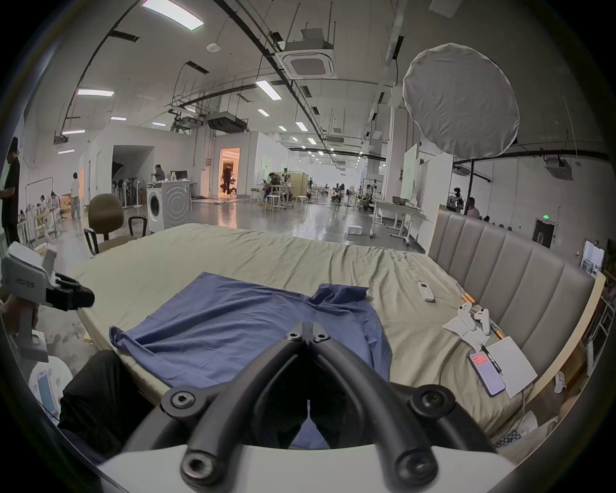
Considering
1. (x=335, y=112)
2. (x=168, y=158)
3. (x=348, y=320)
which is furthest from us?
(x=335, y=112)

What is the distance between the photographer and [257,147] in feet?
21.688

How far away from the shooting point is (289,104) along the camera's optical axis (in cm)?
597.3

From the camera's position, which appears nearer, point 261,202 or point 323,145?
point 261,202

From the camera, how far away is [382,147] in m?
6.757

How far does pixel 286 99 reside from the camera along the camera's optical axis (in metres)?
5.607

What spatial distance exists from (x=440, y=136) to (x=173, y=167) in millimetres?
8422

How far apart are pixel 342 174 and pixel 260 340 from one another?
7892mm

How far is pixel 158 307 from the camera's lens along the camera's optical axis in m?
0.410

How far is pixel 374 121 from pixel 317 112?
2680mm

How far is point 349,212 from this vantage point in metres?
6.419

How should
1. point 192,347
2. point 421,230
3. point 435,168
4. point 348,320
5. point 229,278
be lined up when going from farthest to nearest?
1. point 421,230
2. point 435,168
3. point 229,278
4. point 348,320
5. point 192,347

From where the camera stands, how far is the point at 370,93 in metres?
4.998

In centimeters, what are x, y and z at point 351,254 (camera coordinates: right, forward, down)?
(24.9, 103.4, 4.5)

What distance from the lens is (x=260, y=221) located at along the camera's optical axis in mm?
3977

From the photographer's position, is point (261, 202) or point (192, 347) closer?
point (192, 347)

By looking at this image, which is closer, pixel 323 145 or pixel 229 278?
pixel 229 278

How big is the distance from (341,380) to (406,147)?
6797 mm

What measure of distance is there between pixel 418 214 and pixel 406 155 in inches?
74.52

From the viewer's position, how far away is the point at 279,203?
5.937m

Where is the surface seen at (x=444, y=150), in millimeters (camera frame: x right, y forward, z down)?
(1022, 986, -724)

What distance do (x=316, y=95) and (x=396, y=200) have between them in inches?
245.12

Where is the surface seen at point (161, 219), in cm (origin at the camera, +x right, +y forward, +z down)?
(-224.4, 217.5, -42.2)
